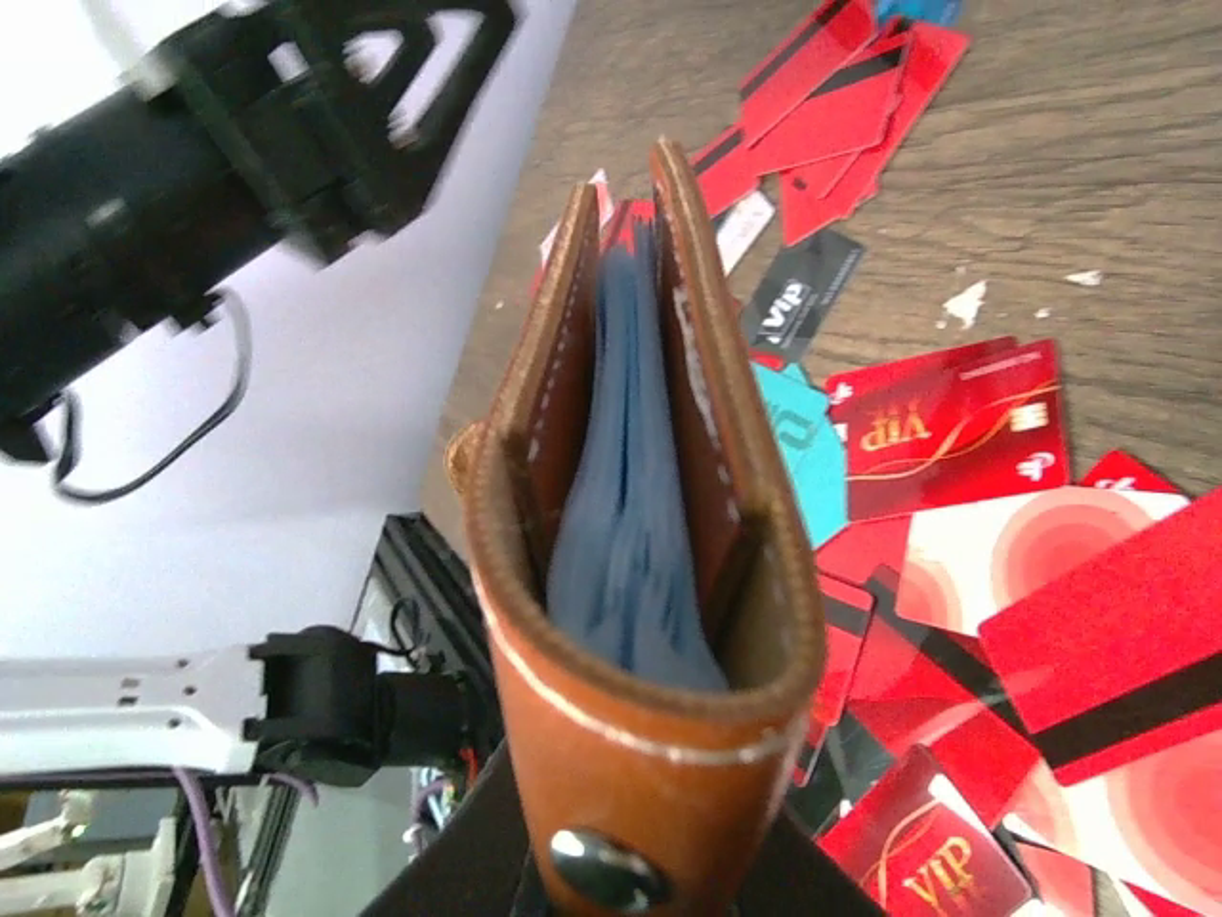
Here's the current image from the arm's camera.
Operator: The length of the red credit card near (965, 434) is what?
Robot: 82 millimetres
Operator: Need depth of the brown card holder from the camera.
Robot: 37 millimetres
Operator: Estimate the true distance between the red credit card near (965, 434) and the brown card holder near (652, 784).
Robot: 268 millimetres
